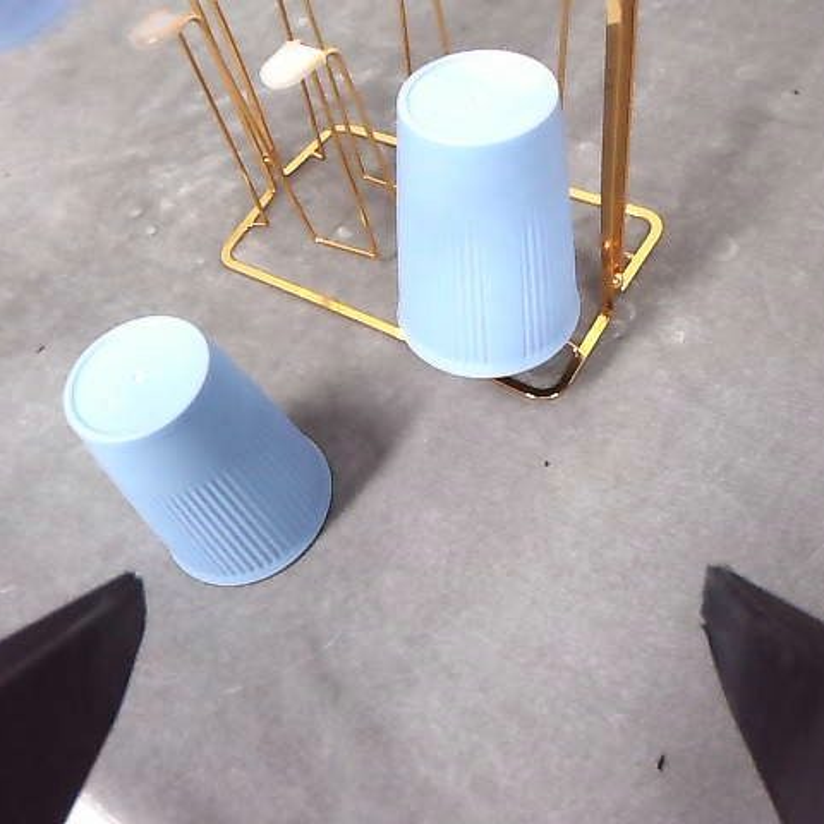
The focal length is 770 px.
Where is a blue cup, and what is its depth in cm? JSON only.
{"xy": [201, 454], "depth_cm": 28.0}
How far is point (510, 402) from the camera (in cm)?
37.0
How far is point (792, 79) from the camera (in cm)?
44.6
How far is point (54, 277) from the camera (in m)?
0.482
